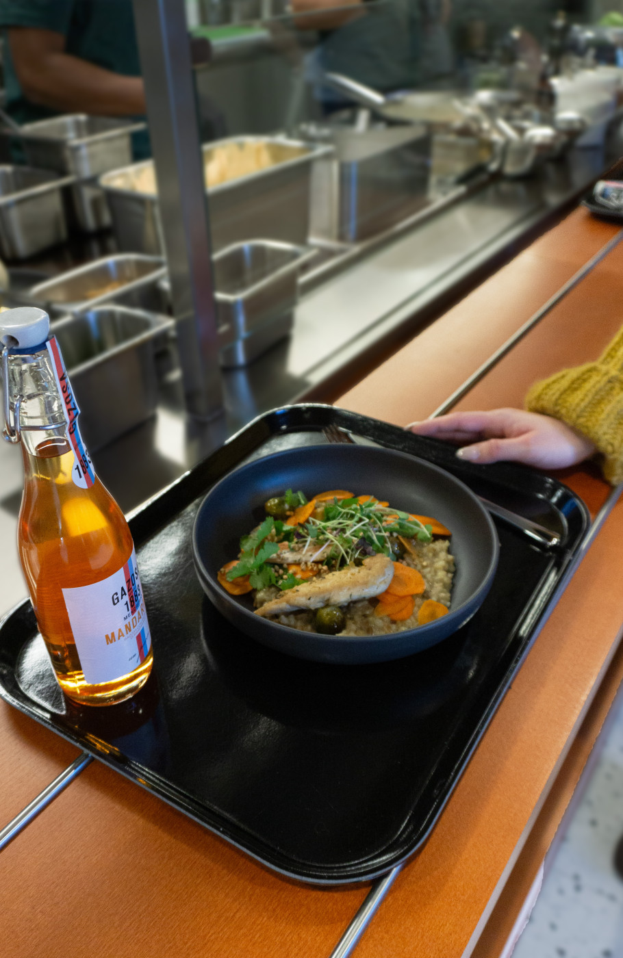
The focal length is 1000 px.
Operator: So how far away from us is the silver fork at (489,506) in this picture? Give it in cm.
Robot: Approximately 74.8 cm.
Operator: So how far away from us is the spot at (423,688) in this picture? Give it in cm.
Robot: Approximately 60.7 cm.
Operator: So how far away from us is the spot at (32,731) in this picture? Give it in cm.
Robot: Approximately 60.0 cm.
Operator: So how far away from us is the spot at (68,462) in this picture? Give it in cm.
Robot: Approximately 56.2 cm.
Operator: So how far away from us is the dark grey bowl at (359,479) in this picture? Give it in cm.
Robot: Approximately 75.3 cm.
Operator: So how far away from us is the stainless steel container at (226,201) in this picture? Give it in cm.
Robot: Approximately 130.4 cm.
